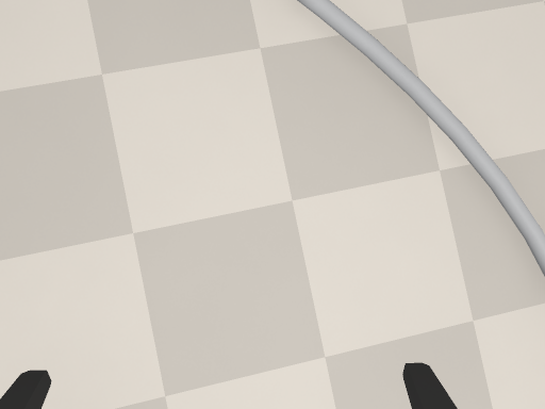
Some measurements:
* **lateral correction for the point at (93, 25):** left
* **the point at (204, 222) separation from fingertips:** 0.049 m
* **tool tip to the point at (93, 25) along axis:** 0.078 m
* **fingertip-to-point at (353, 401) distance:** 0.050 m
